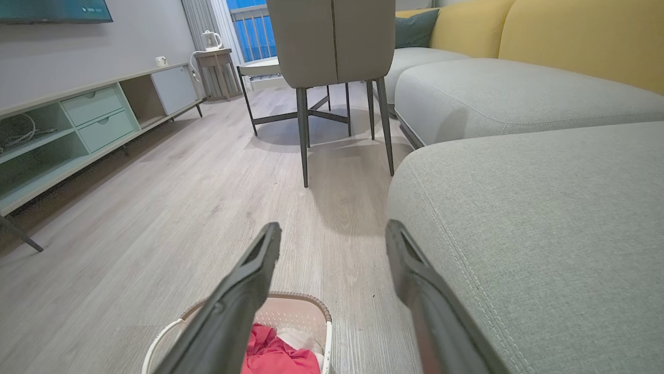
The z-distance from the camera to the surface at x=49, y=159 is 1421 mm.
The z-distance from the camera to the surface at x=514, y=177 is 367 mm.
The z-distance from the camera to the surface at x=434, y=146 is 527 mm.
The z-distance from the camera to the surface at x=428, y=102 is 1006 mm.
The z-distance from the camera to the surface at x=549, y=309 is 224 mm.
The z-distance from the camera to the surface at x=282, y=59 is 916 mm.
